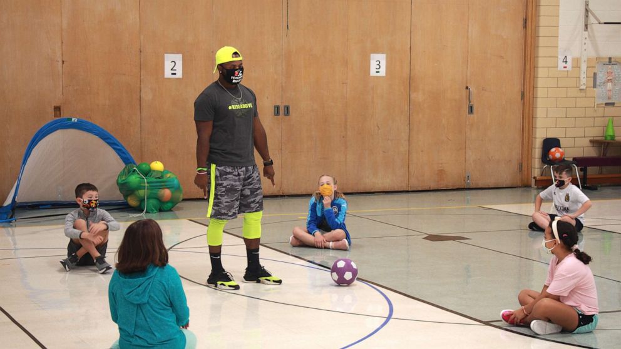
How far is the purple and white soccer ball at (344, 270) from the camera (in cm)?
632.8
